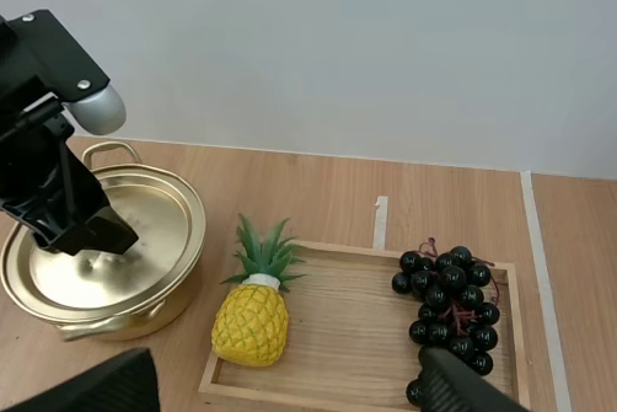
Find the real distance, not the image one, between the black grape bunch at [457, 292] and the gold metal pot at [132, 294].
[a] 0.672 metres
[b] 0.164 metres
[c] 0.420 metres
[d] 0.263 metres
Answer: [d]
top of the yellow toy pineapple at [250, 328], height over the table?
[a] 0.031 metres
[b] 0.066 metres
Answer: [b]
